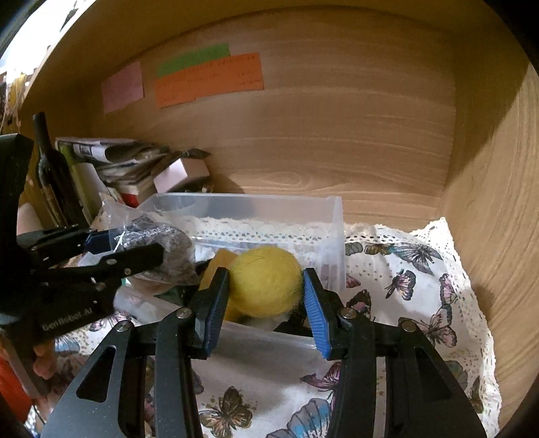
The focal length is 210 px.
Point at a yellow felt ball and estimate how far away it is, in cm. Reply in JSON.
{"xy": [266, 280], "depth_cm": 10.6}
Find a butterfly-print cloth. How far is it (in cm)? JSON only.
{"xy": [262, 383], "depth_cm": 11.8}
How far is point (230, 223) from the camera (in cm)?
27.2
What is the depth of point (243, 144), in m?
0.30
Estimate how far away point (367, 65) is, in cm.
18.8
